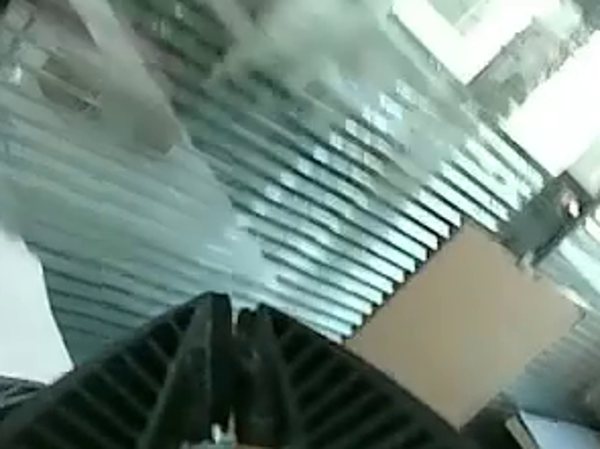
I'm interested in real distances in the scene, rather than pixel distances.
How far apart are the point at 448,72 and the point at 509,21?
3.44 inches

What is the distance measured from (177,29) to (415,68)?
303 millimetres

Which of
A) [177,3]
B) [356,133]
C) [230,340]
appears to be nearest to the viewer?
[230,340]

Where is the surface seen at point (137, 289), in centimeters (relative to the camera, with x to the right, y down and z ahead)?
(-18.4, 7.3, 103.6)

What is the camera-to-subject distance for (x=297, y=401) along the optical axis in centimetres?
10.6

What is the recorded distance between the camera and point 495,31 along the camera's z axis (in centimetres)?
102.8

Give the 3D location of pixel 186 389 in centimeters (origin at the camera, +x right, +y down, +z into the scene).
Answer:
(-1.4, 2.0, 11.4)

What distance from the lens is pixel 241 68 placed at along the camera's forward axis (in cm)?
88.8

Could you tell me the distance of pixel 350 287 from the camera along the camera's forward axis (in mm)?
1239

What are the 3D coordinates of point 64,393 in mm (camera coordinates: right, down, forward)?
(-27, 19, 106)

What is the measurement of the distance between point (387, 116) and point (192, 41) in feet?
0.94

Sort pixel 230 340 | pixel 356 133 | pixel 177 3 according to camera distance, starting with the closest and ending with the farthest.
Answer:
pixel 230 340 < pixel 177 3 < pixel 356 133

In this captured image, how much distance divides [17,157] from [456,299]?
29.03 inches

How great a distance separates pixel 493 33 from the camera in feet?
3.38

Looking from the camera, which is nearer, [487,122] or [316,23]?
[316,23]

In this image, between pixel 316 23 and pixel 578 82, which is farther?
pixel 578 82

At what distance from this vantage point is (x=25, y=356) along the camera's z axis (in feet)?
2.50

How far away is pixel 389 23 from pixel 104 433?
87.2cm

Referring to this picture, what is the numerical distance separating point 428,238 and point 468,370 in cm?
27.4

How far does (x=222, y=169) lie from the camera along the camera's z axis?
3.194 ft

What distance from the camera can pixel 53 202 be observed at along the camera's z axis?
0.89m

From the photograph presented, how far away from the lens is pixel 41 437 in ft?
0.33

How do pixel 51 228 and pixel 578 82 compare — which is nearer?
pixel 51 228
